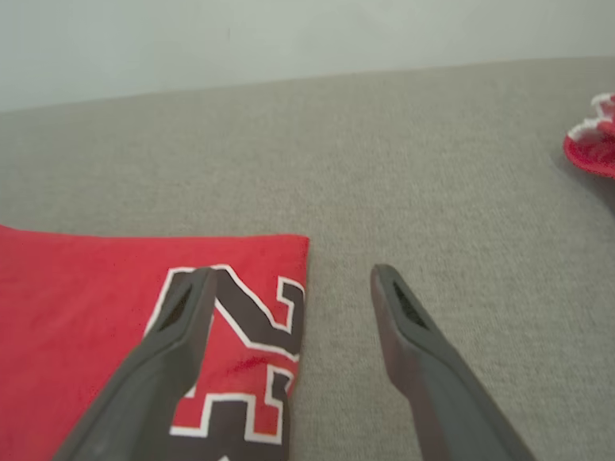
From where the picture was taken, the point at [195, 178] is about 30.2 cm away.
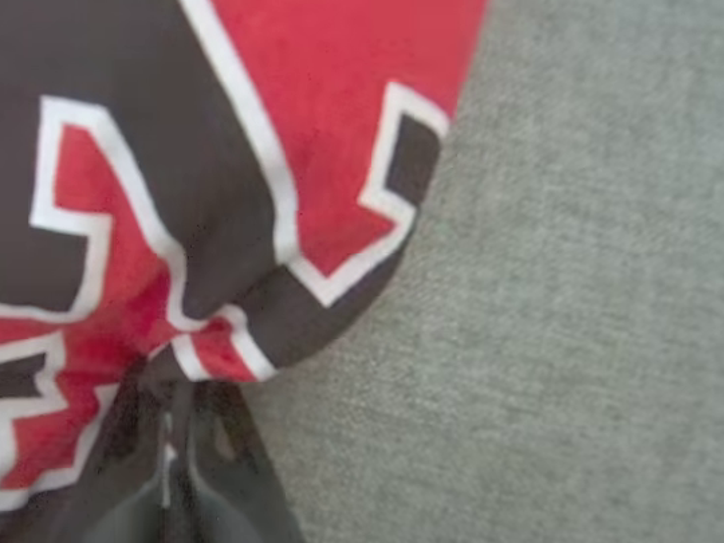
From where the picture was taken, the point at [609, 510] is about 10.7 cm away.
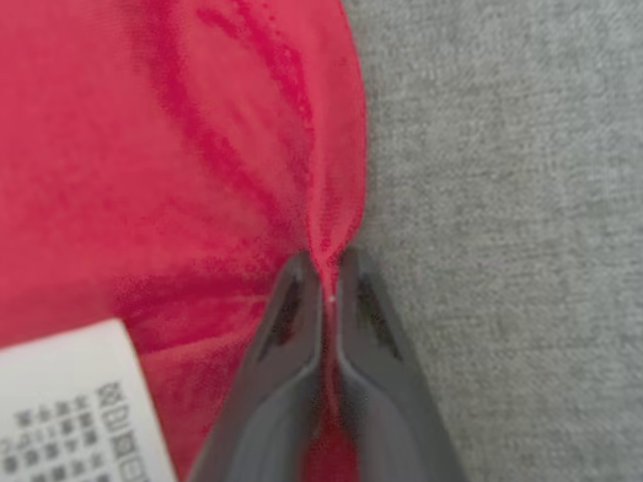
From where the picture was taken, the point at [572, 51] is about 9.4 cm away.
